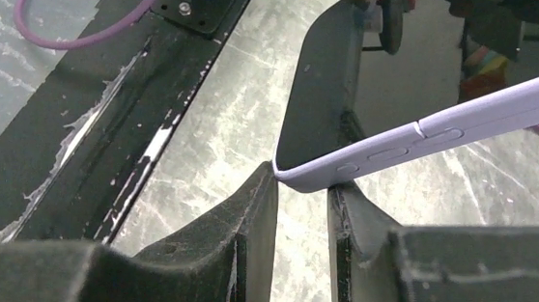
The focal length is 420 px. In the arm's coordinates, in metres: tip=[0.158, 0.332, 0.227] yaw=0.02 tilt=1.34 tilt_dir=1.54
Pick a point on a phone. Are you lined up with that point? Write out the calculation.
Phone: at (525, 23)
Where the gripper would land if lowered vertically: (305, 175)
Gap right in the image ≈ 0.029 m
Gap up in the image ≈ 0.005 m
Image right, in the arm's axes = (cos(yaw), sin(yaw)) = (cos(0.02), sin(0.02)) = (1.000, 0.020)
Image up, in the arm's axes = (-sin(yaw), cos(yaw)) = (-0.020, 1.000)
Move = gap right * image right + gap up * image up = 0.029 * (1.000, 0.020) + 0.005 * (-0.020, 1.000) = (0.029, 0.006) m
Goal = tip + move = (0.158, 0.332) + (0.029, 0.006) = (0.187, 0.338) m
Distance to move = sqrt(0.029^2 + 0.006^2) = 0.030 m
Lined up (within 0.02 m)? 0.030 >= 0.02, so no
